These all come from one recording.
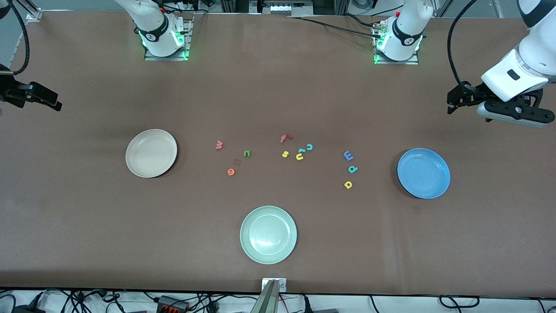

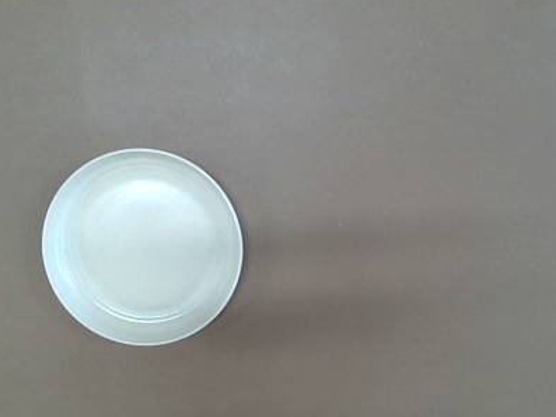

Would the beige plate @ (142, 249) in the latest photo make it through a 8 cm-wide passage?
no

